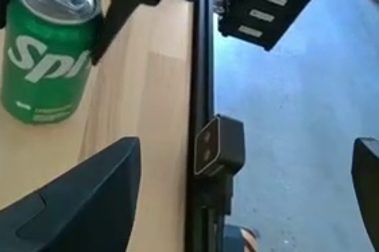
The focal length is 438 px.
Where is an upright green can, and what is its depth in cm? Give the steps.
Position in the image: (49, 45)
Edges: (4, 41), (90, 52)
Apparent size = sqrt((90 - 4)^2 + (52 - 41)^2) = 87 px
Physical size: about 5.8 cm
Depth = focal length * physical size / apparent size = 438 * 5.8 / 87 = 29.2 cm
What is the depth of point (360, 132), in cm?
189.9
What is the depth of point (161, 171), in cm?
38.7
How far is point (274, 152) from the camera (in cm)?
160.9
